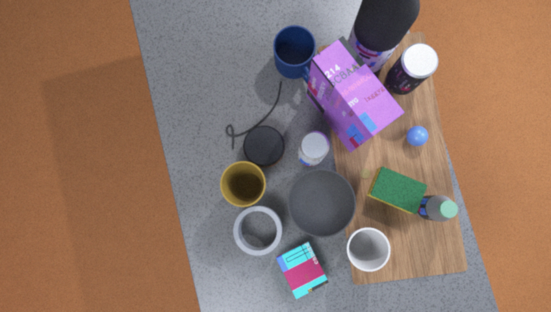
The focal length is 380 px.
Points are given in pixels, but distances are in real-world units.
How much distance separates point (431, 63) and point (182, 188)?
0.54 meters

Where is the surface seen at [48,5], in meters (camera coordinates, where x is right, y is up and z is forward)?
(-0.908, 0.602, 1.528)

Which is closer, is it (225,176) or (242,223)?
(225,176)

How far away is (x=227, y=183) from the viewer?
728mm

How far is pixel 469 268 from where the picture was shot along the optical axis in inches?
30.10

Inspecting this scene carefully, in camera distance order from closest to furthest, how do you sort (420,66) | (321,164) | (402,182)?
(420,66), (402,182), (321,164)

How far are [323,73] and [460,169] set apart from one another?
40.07 inches

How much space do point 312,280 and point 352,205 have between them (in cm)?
16.6

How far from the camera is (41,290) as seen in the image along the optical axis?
4.615ft

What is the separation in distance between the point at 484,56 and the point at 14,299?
1965 mm

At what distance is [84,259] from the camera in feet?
4.63

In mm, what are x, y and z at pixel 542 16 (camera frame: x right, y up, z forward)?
(1009, 527, 1445)

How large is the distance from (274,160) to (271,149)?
2.2 cm

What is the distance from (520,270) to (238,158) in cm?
116.0

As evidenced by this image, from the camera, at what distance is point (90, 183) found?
1443 millimetres

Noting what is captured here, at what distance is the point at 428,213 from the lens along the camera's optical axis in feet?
2.31

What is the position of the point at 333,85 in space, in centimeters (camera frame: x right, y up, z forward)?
(9.0, 10.9, 58.9)

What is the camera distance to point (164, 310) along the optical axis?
1381mm

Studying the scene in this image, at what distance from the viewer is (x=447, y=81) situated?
1.43 metres

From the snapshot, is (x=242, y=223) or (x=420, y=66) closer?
(x=420, y=66)

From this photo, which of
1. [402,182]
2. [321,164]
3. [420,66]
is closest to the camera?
[420,66]

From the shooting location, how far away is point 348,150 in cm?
79.6
